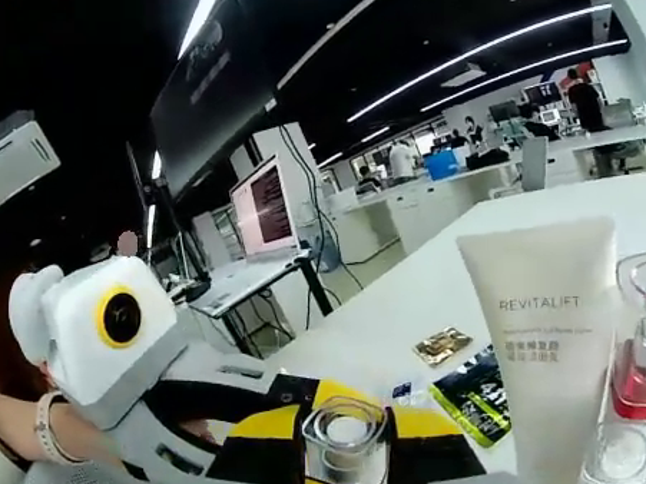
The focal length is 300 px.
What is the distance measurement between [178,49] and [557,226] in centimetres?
279.7

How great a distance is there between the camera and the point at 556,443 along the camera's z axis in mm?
80

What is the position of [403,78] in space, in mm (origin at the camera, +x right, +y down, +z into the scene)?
(1304, -2858, 4531)

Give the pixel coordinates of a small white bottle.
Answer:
(612, 471)

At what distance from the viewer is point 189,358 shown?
14.8cm

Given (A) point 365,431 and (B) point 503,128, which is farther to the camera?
(B) point 503,128

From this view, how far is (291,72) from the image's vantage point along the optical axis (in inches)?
136.71

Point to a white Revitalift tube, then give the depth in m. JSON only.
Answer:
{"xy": [543, 345], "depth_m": 0.083}

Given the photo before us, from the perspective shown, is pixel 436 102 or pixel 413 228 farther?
pixel 436 102

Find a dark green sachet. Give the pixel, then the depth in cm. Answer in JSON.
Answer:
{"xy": [479, 398], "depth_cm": 22.8}

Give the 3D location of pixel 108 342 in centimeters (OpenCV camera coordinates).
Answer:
(-9.4, 4.0, 10.1)

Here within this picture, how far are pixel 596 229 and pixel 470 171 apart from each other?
8.461 ft

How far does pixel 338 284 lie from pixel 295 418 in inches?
132.01

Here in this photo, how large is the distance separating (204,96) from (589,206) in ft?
3.19

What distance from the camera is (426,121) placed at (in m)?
5.35

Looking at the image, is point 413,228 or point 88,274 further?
point 413,228

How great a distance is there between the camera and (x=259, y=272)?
711 mm

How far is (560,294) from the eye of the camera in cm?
7.6

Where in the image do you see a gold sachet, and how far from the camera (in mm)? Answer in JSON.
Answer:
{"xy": [443, 345], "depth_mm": 344}

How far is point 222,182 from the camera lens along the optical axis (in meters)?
5.32

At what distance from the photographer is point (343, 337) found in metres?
0.50

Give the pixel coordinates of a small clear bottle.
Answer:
(347, 443)
